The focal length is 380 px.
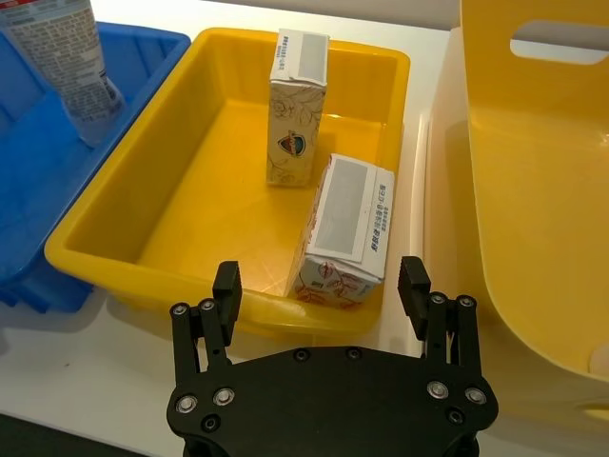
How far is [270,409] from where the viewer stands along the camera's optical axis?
10.3cm

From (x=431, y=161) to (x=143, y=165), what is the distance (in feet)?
0.684

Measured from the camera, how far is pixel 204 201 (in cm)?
28.8

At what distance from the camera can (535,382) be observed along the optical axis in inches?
5.50

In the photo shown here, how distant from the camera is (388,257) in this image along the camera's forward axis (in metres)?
0.272

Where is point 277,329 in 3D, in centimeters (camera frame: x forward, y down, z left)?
(17.5, 4.8, 1.3)

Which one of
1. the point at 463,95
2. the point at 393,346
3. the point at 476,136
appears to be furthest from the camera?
the point at 476,136

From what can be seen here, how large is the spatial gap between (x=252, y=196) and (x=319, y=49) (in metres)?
0.116

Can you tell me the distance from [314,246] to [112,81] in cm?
30.0

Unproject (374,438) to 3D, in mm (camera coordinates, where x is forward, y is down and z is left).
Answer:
(95, 54, -17)

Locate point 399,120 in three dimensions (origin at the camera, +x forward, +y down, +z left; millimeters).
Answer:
(249, -71, -62)

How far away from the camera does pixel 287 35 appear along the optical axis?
0.790 ft

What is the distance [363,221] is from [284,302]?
5.4 cm

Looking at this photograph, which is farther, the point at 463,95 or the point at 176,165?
the point at 176,165

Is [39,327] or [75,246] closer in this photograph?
[75,246]

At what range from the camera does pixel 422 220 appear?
289 mm

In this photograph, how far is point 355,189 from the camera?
0.166 m

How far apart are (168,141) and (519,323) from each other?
274 mm

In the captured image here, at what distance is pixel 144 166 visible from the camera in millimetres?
248

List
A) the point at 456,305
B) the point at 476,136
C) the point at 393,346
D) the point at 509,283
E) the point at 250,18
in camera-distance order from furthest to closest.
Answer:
1. the point at 250,18
2. the point at 476,136
3. the point at 509,283
4. the point at 393,346
5. the point at 456,305

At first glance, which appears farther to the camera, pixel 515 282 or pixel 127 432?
pixel 515 282

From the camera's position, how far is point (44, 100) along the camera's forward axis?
34.9 centimetres

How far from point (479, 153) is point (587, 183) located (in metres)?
0.088
